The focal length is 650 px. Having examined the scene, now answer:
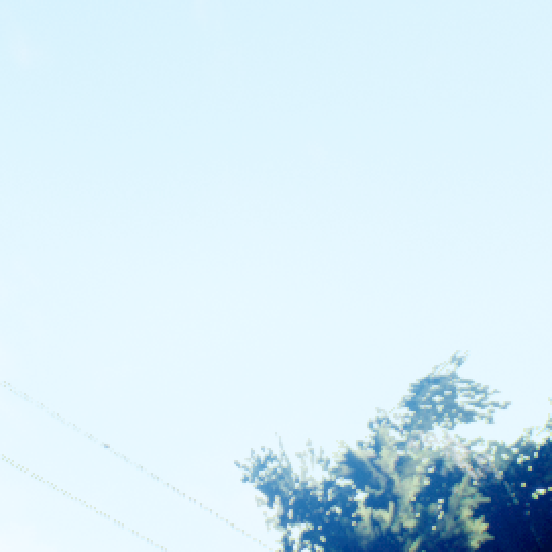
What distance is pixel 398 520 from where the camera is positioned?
919 centimetres

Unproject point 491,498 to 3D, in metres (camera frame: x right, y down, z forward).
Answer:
(3.77, 4.03, 12.01)

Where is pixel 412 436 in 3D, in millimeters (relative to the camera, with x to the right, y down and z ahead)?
(2968, 3701, 14948)

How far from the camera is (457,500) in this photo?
972cm

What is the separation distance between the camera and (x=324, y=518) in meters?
14.3

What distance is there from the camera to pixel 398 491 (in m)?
10.6

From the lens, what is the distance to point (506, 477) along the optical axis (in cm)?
1203

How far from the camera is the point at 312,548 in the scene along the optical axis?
14.5 metres

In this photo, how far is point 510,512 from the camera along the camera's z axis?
1237cm

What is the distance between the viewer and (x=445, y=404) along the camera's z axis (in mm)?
14401

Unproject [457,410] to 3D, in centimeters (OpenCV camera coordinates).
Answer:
(370, 290, 1410)

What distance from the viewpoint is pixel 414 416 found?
46.5 feet
